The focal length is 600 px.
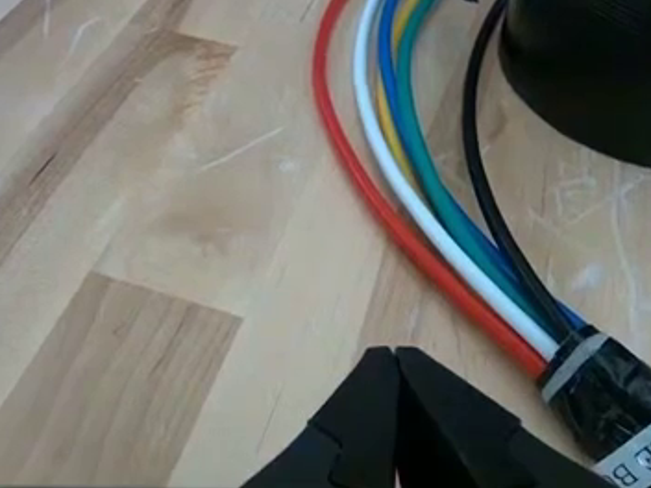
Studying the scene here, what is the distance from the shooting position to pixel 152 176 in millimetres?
185

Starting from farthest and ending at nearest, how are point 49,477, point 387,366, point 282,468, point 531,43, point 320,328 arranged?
1. point 531,43
2. point 320,328
3. point 49,477
4. point 387,366
5. point 282,468

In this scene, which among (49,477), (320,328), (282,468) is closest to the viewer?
(282,468)

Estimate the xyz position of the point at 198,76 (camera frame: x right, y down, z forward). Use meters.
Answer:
(-0.044, -0.059, 0.213)

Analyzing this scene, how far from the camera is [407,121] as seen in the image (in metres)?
0.19

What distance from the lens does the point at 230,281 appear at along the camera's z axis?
0.537 feet

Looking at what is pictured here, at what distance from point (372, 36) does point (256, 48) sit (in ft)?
0.14

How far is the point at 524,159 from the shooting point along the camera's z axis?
19.4 cm

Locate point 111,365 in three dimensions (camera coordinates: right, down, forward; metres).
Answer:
(-0.053, 0.030, 0.148)

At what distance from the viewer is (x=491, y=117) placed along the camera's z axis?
20.5cm

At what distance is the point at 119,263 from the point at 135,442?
52 mm

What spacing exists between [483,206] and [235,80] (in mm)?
98

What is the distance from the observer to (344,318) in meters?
0.16

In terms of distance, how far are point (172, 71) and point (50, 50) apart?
0.05 metres

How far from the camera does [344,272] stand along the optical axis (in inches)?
6.54

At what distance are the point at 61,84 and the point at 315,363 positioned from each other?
5.36 inches

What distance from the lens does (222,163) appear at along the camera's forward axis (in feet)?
0.62

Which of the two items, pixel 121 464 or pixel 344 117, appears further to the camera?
pixel 344 117

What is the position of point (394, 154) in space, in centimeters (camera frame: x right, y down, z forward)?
(2.2, -2.8, 18.8)

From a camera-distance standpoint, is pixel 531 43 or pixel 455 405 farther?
pixel 531 43

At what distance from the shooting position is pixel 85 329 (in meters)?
0.15

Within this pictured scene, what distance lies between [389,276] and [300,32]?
112 mm

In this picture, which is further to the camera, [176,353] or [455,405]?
[176,353]
